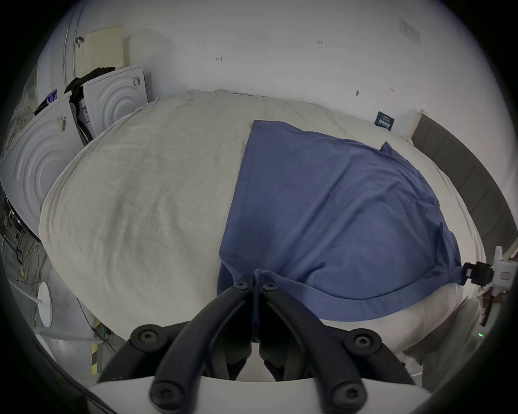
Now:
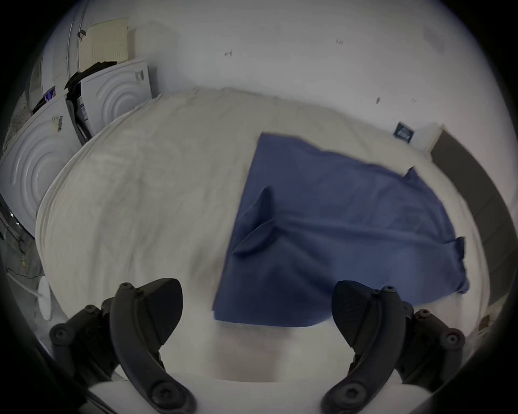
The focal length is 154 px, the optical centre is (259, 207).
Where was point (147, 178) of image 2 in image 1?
[165, 154]
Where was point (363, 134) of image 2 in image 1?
[342, 122]
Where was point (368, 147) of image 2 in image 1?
[346, 130]
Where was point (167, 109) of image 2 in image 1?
[169, 108]
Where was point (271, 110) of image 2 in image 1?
[260, 106]
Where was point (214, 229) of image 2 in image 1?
[225, 177]
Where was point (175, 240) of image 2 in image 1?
[194, 186]
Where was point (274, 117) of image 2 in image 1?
[263, 110]
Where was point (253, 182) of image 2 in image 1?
[250, 150]
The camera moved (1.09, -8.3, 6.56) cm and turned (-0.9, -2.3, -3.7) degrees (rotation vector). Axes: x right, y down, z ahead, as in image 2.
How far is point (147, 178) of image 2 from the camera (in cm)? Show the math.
Match in image 1: (165, 154)
Lens distortion: too large to triangulate
Estimated depth ~ 22.3 cm
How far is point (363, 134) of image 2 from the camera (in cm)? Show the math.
Match in image 1: (342, 122)
Lens distortion: too large to triangulate
Estimated depth ~ 48.8 cm
